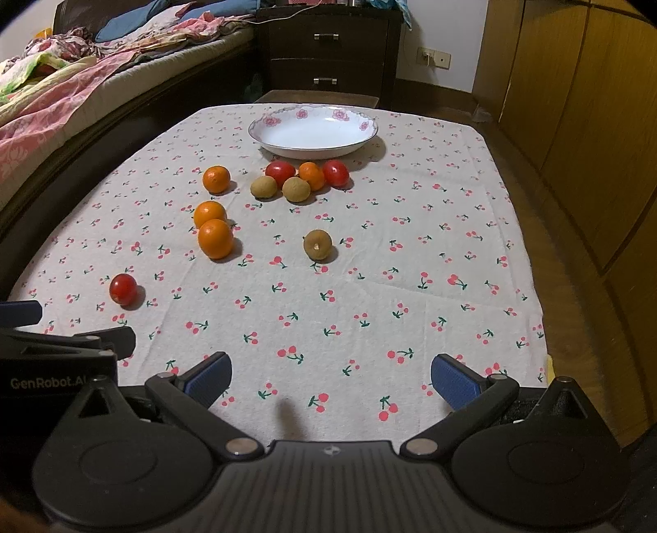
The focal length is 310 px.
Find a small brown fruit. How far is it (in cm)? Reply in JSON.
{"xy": [318, 243], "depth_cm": 26.5}
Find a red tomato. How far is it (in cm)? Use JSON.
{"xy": [334, 169], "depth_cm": 33.9}
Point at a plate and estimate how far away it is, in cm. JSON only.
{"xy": [308, 130], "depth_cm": 44.8}
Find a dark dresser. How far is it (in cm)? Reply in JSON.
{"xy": [334, 47], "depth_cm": 93.2}
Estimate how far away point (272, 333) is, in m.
0.231
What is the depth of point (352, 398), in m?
0.201
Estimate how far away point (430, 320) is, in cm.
24.0
